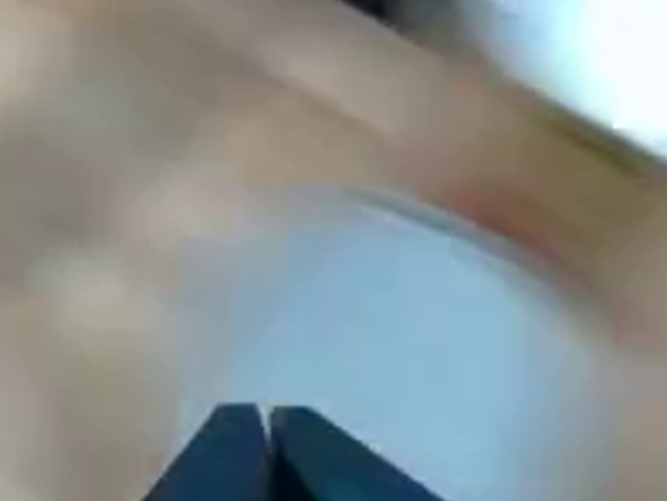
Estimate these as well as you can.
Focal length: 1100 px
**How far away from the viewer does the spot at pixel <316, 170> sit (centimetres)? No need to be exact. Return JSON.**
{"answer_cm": 34}

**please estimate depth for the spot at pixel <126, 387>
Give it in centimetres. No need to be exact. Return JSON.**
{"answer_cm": 33}

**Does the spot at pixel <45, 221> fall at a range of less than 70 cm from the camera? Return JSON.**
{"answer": true}

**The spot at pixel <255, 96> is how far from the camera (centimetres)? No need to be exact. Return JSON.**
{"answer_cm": 38}

